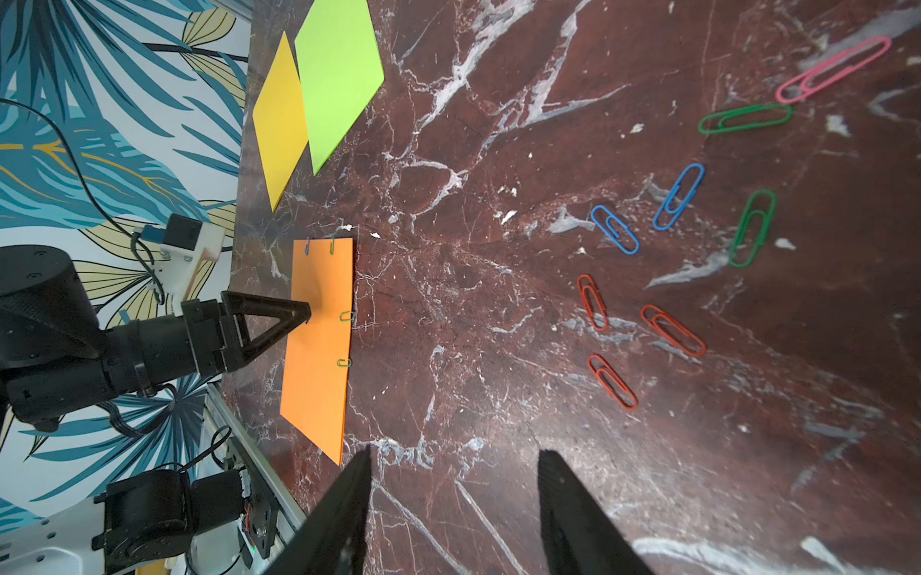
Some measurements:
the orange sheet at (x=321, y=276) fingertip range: 0.313 m.
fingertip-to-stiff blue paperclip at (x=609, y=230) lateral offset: 0.078 m to the right.
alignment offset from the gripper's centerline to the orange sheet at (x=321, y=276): 0.150 m to the left and 0.069 m down.
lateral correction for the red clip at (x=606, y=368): Right.
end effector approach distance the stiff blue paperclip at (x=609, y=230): 0.096 m.
